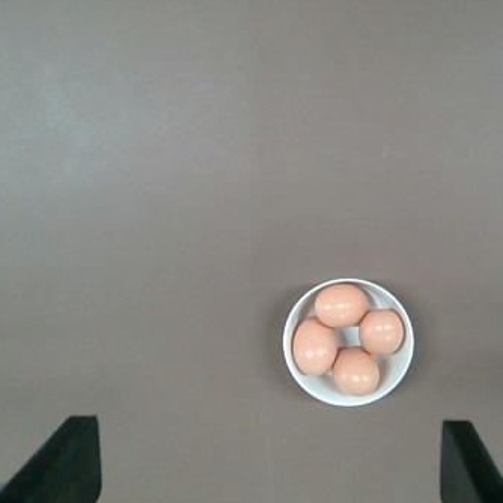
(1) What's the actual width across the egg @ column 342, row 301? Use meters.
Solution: 0.047 m
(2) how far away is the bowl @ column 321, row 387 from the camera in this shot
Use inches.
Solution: About 21.5 in from the camera.
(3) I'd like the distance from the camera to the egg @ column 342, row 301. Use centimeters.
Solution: Roughly 53.2 cm.
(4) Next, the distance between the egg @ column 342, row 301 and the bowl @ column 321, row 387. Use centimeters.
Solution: 8.6 cm or so.
